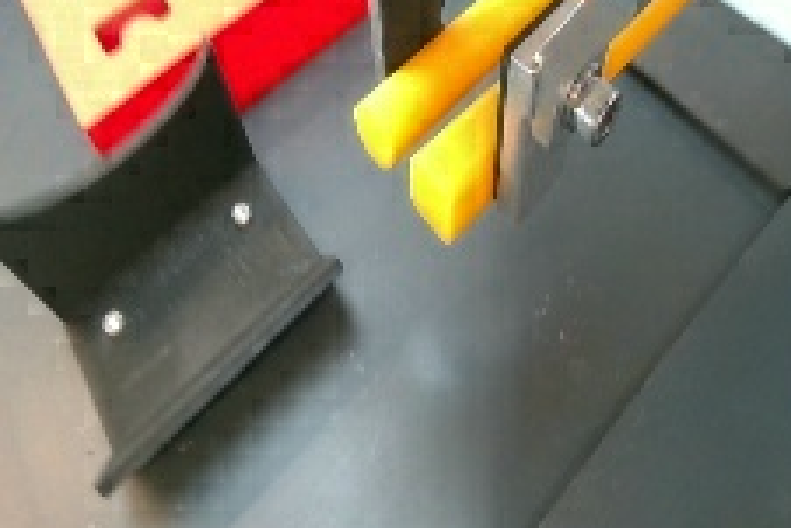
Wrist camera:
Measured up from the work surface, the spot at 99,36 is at 45 mm.
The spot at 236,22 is 47 mm above the work surface.
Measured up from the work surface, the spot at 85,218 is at 44 mm.
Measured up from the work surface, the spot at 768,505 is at 59 mm.
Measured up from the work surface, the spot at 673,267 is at 0 mm.
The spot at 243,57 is 28 mm above the work surface.
